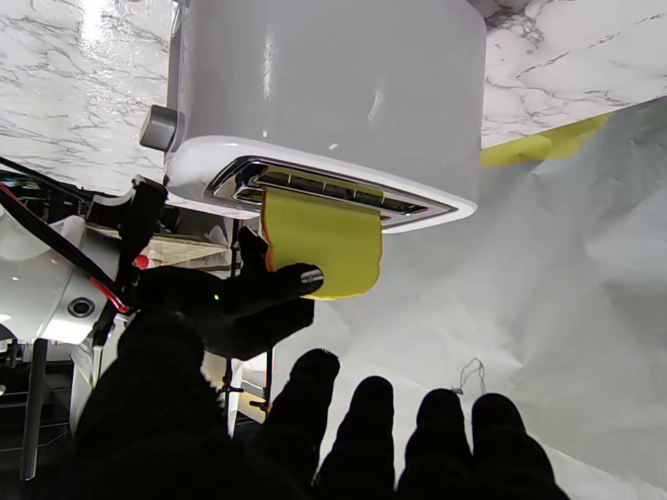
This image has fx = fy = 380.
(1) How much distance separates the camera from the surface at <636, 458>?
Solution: 0.549 metres
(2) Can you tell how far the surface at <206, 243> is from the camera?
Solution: 1.725 metres
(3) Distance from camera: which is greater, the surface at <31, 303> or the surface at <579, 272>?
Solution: The surface at <579, 272>
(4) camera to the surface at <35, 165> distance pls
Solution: 0.740 metres
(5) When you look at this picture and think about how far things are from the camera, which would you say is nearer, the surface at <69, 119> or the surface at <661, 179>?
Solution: The surface at <69, 119>
